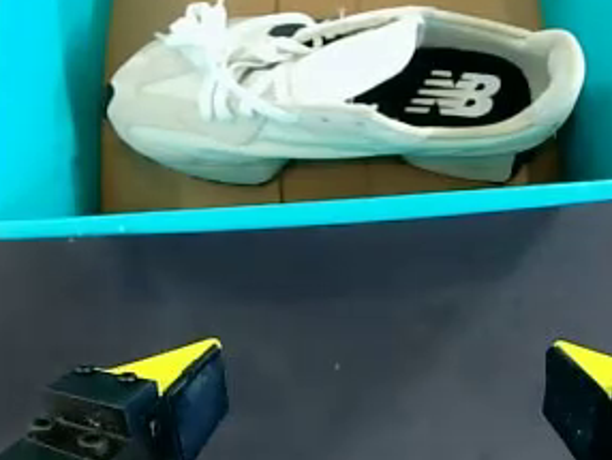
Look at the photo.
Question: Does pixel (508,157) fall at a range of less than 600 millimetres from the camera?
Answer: Yep

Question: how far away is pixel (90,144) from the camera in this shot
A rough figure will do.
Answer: Estimated at 31 centimetres.

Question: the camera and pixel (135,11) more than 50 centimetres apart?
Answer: Nope

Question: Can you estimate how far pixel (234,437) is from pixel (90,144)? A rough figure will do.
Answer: Straight line: 25 centimetres.

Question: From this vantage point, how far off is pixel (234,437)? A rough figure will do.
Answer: 33 centimetres.

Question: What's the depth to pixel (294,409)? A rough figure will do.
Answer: Close to 33 centimetres.

